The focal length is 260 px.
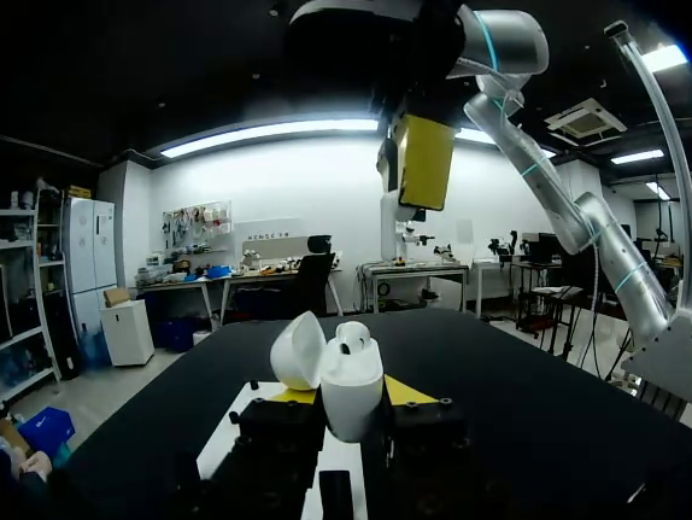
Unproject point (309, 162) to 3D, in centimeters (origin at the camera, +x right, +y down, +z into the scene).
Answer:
(-47.9, -126.8, 310.8)

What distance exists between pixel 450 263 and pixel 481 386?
7.369 feet

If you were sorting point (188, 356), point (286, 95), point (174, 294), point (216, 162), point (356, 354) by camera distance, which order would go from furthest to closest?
point (216, 162), point (174, 294), point (286, 95), point (188, 356), point (356, 354)

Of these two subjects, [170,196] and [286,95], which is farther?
[170,196]

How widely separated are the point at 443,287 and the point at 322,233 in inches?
64.50

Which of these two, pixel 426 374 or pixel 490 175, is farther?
pixel 490 175

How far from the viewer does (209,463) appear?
0.499ft

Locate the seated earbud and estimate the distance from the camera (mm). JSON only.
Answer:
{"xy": [353, 334], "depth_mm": 113}

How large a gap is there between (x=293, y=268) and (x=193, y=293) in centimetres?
146.8

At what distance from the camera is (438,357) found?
0.390m

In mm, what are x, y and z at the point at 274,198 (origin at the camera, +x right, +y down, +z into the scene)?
(-906, -787, 3078)

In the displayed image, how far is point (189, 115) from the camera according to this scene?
8.080ft

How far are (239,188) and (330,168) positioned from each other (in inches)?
48.14

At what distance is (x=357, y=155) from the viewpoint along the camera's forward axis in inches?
123.26

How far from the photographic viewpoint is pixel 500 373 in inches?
11.80

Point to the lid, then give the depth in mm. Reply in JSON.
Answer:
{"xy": [295, 349], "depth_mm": 97}

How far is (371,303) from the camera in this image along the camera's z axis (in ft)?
7.997

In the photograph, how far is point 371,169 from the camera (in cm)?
313.1

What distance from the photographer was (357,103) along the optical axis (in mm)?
2660
